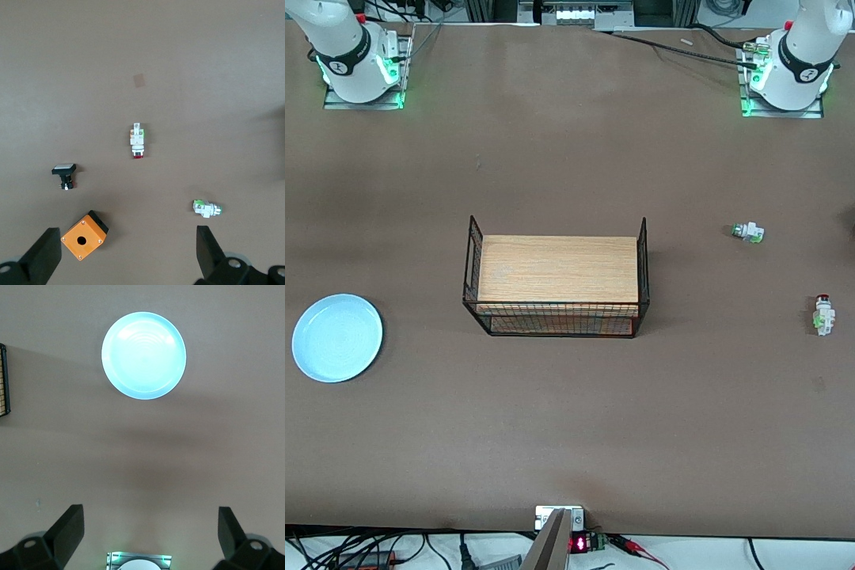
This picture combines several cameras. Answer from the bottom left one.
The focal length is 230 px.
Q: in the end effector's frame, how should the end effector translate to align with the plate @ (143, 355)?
I'd say 4.1 cm to the left and 18.1 cm up.

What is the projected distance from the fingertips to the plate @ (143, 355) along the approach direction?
Something like 37.9 cm.

